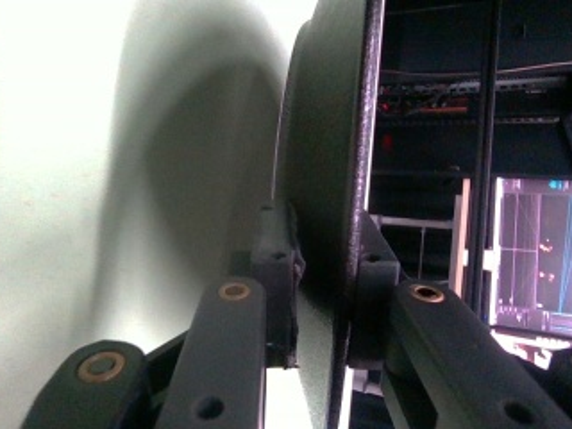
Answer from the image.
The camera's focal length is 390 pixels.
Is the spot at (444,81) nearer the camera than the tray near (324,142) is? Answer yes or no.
no
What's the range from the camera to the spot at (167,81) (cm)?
15.5
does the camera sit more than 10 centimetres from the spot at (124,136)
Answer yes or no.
yes
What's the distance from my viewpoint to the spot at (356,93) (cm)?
7.5
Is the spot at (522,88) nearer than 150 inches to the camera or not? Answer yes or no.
yes
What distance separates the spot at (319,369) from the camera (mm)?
87
